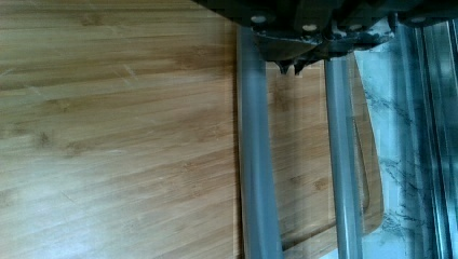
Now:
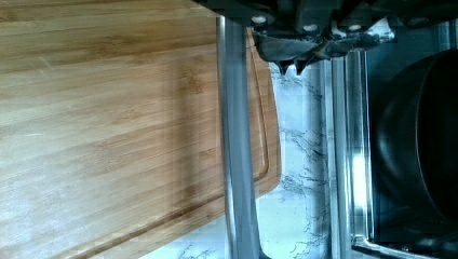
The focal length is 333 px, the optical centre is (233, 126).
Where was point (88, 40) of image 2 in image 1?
[173, 49]
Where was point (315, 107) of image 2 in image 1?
[407, 133]
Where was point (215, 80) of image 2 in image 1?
[301, 97]
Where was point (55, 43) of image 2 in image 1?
[140, 51]
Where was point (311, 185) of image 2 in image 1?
[410, 225]
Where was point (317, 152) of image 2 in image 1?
[412, 186]
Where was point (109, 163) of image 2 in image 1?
[194, 188]
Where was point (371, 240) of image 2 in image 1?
out of view
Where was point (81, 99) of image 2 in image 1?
[165, 113]
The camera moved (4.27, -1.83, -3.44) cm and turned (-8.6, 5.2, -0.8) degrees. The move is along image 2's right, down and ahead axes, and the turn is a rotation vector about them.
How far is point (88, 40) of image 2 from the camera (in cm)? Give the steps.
In image 1: (173, 49)
Lens distortion: small
Corrected for the turn = (173, 49) rotated by (8.6, -5.2, 0.8) degrees = (139, -9)
Shift in x = 139 - 88 = 51 px
Pixels from centre = 139 - 233 = -94 px
Depth = (focal length * move right - pixels from centre * move ahead) / shift = (333 * 4.27 - (-94) * (-3.44)) / 51 = (1421.91 - 323.36) / 51 = 1098.55 / 51 = 21.5 cm
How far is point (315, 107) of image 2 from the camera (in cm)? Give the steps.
In image 1: (407, 133)
Lens distortion: small
Corrected for the turn = (407, 133) rotated by (8.6, -5.2, 0.8) degrees = (371, 86)
Shift in x = 371 - 315 = 56 px
Pixels from centre = 371 - 233 = 138 px
Depth = (focal length * move right - pixels from centre * move ahead) / shift = (333 * 4.27 - 138 * (-3.44)) / 56 = (1421.91 - (-474.72)) / 56 = 1896.63 / 56 = 33.9 cm
